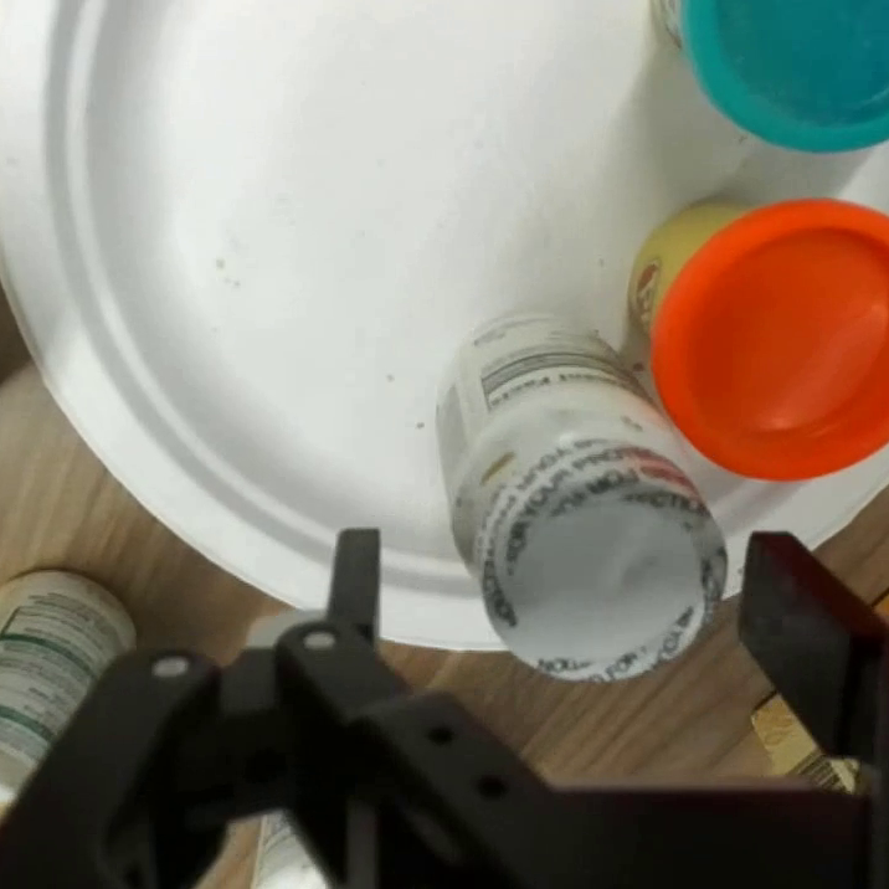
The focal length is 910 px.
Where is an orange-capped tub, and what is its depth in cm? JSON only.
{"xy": [798, 342], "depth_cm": 16.1}
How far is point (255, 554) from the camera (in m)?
0.22
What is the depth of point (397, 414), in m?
0.22
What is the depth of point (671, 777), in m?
0.28
